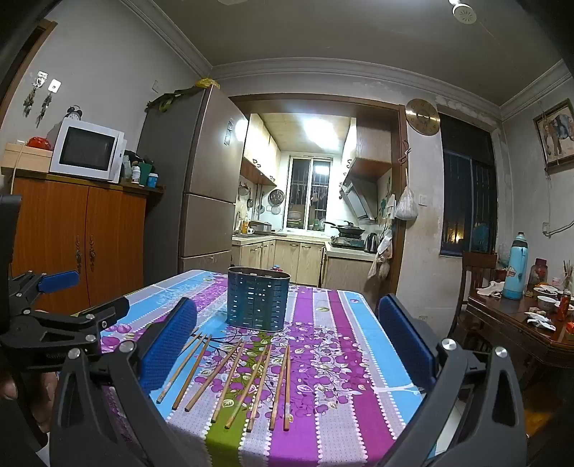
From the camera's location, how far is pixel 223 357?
0.368m

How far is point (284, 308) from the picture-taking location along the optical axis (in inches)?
20.20

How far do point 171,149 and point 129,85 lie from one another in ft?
2.187

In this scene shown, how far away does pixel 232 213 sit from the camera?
5.140ft

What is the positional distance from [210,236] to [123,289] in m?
0.632

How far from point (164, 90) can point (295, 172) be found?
2884 mm

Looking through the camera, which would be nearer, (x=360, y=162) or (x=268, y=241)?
(x=360, y=162)

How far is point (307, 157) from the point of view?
3.868 m

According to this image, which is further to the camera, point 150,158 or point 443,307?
point 443,307

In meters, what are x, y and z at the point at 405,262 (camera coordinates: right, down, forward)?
(0.909, 0.186, 1.530)

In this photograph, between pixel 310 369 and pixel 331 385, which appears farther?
pixel 310 369

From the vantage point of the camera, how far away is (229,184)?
1.469 metres

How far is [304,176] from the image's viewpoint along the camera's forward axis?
3.919m

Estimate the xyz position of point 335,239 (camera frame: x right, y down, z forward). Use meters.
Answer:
(0.552, 0.013, 2.511)

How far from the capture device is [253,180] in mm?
3535

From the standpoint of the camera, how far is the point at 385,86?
1.484 m

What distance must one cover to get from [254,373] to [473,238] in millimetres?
2167
